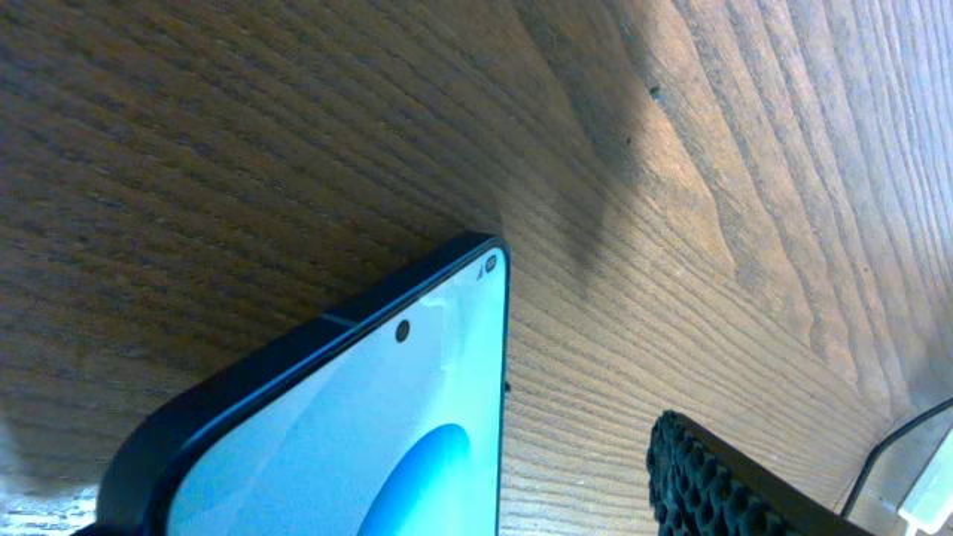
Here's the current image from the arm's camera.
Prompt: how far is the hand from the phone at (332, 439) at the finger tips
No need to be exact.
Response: Estimated at 4 centimetres.

